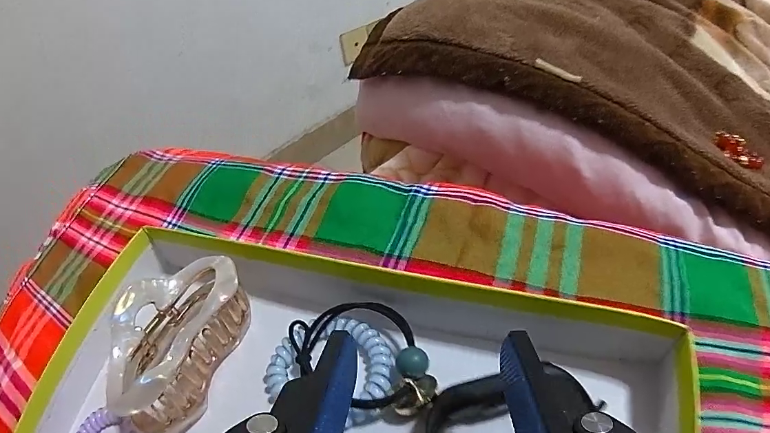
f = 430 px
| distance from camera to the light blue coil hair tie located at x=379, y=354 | 0.17 m. |
